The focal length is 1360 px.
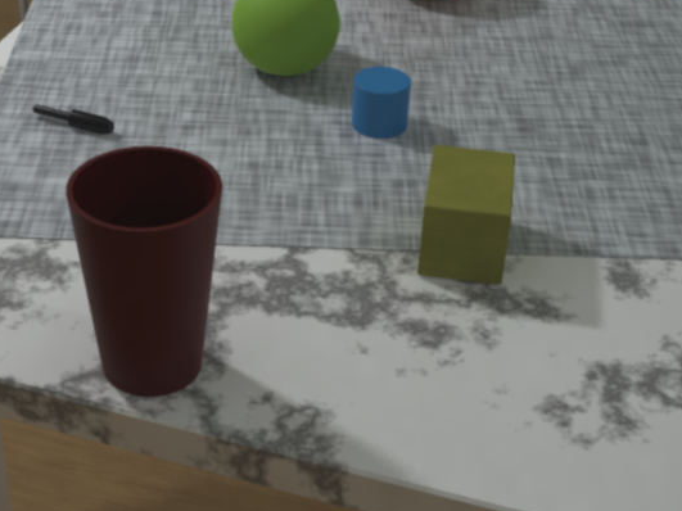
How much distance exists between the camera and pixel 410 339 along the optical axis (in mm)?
758

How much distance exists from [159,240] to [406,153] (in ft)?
1.020

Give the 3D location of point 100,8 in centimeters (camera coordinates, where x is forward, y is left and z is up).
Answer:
(107.1, 19.0, 19.6)

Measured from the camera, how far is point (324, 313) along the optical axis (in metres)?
0.773

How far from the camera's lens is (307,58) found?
963 mm

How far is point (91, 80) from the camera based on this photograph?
3.204ft

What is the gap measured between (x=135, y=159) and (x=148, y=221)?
37 millimetres

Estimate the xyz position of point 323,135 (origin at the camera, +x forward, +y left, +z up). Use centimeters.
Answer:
(92.9, 1.2, 8.2)

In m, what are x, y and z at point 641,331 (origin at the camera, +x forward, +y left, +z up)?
(0.774, -0.170, -0.043)

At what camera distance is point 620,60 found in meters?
1.037

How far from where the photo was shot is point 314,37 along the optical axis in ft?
3.132

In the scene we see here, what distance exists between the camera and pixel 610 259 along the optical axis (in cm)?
82.9

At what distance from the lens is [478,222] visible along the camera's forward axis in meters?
0.777

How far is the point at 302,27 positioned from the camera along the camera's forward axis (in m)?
0.948

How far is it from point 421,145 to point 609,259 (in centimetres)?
16.3
